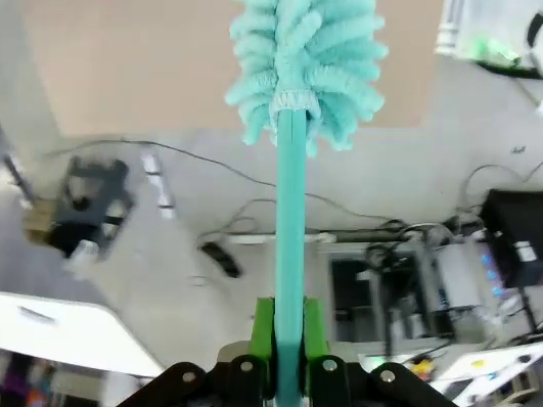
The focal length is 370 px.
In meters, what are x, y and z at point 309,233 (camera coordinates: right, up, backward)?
(0.212, -0.169, -2.073)

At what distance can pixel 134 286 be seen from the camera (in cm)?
263.6

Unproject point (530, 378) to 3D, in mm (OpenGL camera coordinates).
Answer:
(2851, -1920, -3058)

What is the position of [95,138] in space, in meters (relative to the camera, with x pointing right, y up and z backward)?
(-0.877, 0.328, -1.694)

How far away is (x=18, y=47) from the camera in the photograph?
1338 millimetres

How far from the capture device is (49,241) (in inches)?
59.48

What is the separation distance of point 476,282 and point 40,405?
14.741 feet

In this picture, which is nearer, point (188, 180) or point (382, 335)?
point (382, 335)

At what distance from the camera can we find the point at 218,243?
219.6 cm

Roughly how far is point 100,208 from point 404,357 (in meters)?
1.516

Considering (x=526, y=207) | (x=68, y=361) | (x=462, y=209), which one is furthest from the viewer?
(x=462, y=209)

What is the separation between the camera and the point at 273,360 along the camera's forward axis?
117mm

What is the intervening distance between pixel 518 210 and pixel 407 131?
794 mm

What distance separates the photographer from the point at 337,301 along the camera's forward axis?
1.881m

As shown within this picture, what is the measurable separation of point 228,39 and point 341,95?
394mm

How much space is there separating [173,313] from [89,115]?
2.608 meters

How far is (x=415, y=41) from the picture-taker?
17.87 inches

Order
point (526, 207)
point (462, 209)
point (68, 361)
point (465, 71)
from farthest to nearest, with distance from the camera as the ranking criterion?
1. point (462, 209)
2. point (526, 207)
3. point (68, 361)
4. point (465, 71)

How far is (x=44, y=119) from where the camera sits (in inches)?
64.02

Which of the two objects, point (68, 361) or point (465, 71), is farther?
point (68, 361)

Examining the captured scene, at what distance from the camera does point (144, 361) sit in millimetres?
1323

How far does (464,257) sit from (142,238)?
1945mm

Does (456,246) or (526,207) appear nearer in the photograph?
(526,207)
